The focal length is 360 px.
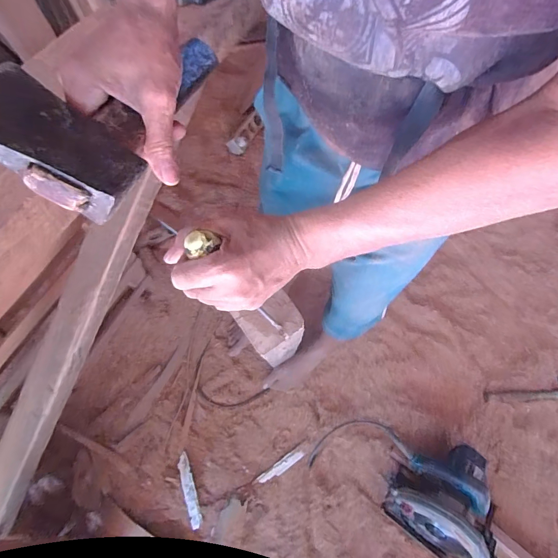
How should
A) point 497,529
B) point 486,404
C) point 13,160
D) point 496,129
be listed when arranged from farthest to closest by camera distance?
point 486,404
point 497,529
point 496,129
point 13,160

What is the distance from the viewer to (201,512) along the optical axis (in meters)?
0.810

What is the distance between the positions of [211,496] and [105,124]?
82.9 centimetres

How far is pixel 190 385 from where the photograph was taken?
38.00 inches

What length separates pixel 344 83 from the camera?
335 mm

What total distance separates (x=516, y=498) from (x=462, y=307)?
1.597 feet

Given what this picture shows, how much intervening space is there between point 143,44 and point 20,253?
23.8 centimetres

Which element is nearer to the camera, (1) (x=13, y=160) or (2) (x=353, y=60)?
(1) (x=13, y=160)

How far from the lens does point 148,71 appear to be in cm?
26.7

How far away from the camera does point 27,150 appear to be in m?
0.221

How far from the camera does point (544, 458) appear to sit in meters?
0.881

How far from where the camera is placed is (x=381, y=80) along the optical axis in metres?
0.320

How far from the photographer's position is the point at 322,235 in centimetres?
31.5

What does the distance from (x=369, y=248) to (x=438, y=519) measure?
0.673m

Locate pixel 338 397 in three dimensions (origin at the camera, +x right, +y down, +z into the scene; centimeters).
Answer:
(16.1, 31.9, 96.8)

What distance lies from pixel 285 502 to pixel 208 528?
180 mm

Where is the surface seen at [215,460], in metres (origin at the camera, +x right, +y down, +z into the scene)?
(-0.155, 0.441, 0.875)

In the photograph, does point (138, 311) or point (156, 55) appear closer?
point (156, 55)

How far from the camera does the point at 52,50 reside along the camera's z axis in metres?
0.436

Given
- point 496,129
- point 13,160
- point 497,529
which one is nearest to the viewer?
point 13,160

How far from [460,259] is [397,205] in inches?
39.45

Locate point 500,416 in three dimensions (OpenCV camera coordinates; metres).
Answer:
(0.571, 0.354, 0.926)

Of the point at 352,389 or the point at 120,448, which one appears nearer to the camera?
the point at 120,448
